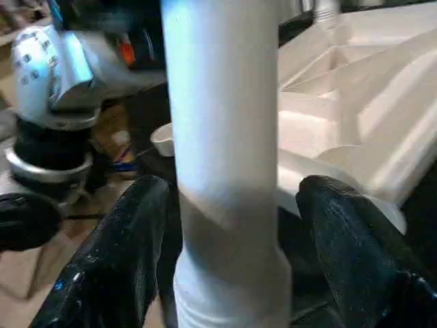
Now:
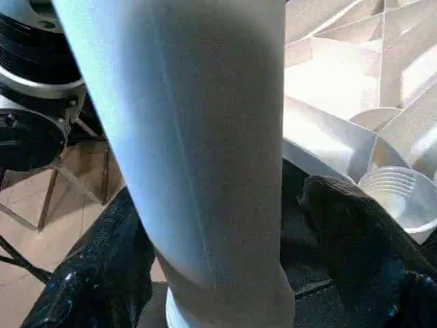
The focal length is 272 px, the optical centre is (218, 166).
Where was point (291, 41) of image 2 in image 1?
hidden
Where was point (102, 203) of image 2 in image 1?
hidden
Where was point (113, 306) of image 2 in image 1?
on the gripper
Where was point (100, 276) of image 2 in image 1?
on the gripper
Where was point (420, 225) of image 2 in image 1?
hidden
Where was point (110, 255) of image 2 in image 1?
on the gripper
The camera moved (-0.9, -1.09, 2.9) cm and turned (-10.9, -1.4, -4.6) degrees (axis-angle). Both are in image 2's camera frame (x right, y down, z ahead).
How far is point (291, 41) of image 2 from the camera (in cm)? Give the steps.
Same point in image 1: hidden, so can't triangulate
Estimated depth ≈ 42.0 cm
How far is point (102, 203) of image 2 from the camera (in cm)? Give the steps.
Same point in image 1: hidden, so can't triangulate
Estimated depth ≈ 136.9 cm
